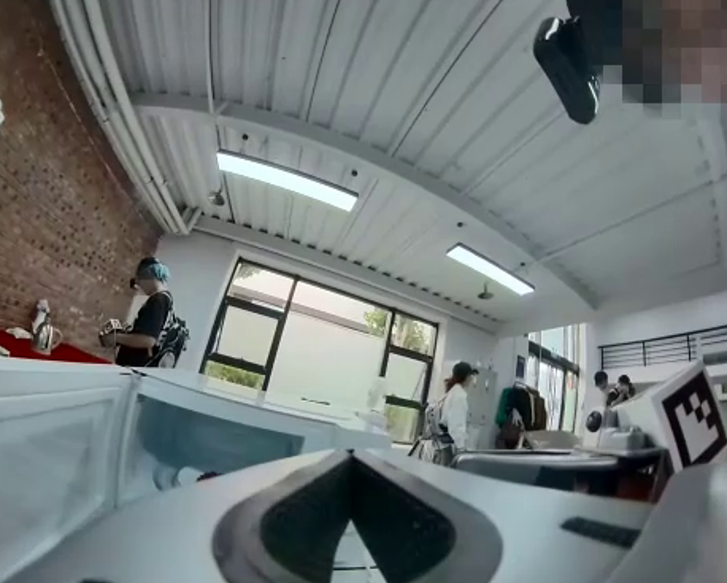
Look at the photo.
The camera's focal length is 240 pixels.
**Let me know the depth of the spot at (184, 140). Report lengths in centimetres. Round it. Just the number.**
186

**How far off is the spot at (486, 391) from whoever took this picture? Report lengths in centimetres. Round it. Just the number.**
344

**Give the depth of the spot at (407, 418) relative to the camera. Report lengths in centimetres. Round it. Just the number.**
351

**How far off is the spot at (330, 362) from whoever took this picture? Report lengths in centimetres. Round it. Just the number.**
333

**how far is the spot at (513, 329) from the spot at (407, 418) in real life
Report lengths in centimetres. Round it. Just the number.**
244

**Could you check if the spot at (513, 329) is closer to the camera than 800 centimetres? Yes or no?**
yes

